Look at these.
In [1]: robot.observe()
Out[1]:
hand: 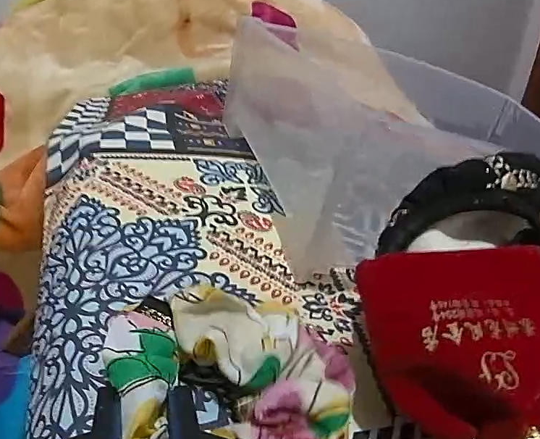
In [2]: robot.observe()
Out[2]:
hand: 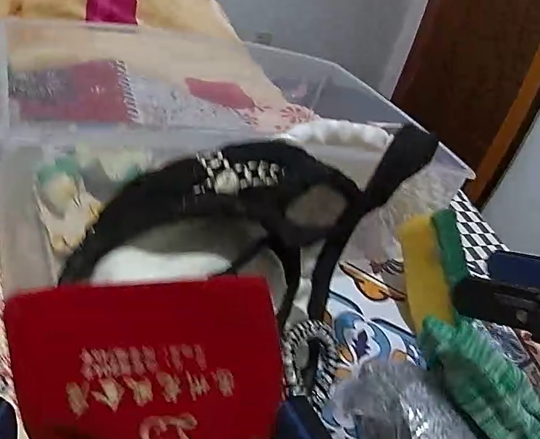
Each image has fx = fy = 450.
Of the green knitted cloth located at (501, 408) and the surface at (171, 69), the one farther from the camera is the surface at (171, 69).
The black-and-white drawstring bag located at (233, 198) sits 14 cm from the camera.
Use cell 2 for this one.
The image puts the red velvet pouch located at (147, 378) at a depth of 10 cm.
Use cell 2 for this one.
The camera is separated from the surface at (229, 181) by 14 cm.
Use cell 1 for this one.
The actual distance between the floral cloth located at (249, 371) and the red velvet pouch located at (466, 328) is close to 7 cm.
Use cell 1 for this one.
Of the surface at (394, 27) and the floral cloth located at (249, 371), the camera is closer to the floral cloth located at (249, 371).
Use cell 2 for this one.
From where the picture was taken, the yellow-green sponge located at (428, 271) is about 22 cm away.
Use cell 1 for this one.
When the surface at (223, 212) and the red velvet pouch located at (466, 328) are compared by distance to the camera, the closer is the red velvet pouch located at (466, 328).
